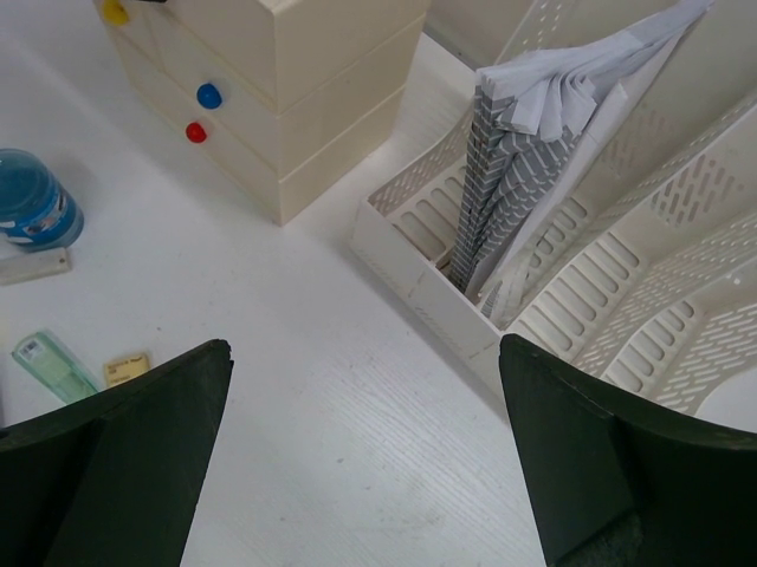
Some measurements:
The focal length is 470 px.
Bucketing x into two bins where bin 0 is the right half, which does the small red knob at 195,132 fall in, column 1 or column 0?
a) column 0
b) column 1
Answer: b
If horizontal pixel positions are counted from the image's left edge, is the small red knob at 195,132's value smaller or larger than the gripper's?
a) larger
b) smaller
Answer: b
